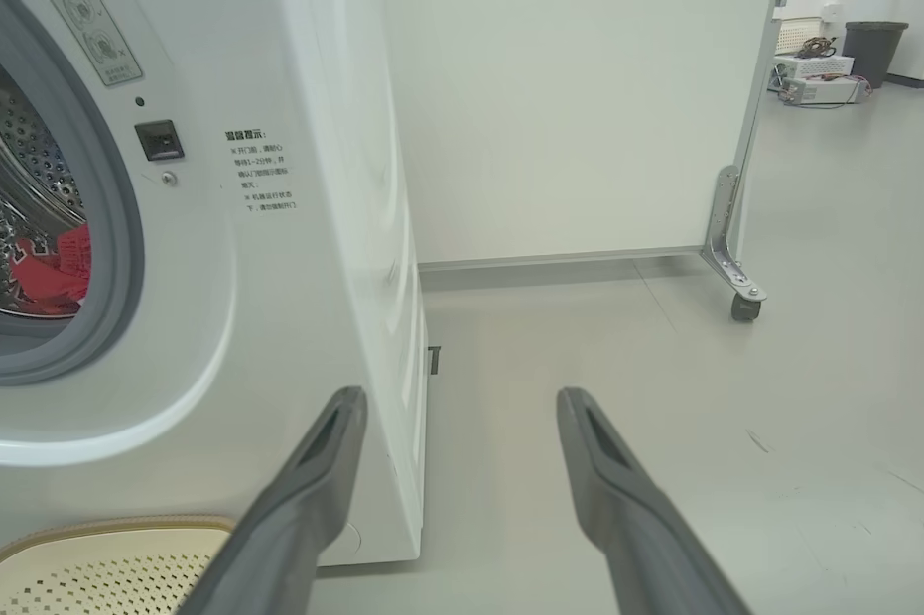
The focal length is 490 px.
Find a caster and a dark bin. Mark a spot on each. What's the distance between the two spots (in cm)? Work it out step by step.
Caster: pixel (740, 302), depth ≈ 84.0 cm
Dark bin: pixel (872, 50), depth ≈ 204.4 cm
Offset across the image ≈ 185.7 cm
Depth offset = 204.4 − 84.0 = 120.4 cm
Straight-line distance = √(offset across the image² + depth offset²) = √(185.7² + 120.4²) = 221.3 cm
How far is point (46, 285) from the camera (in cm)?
40.1
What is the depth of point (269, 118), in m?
0.250
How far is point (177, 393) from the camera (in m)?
0.380
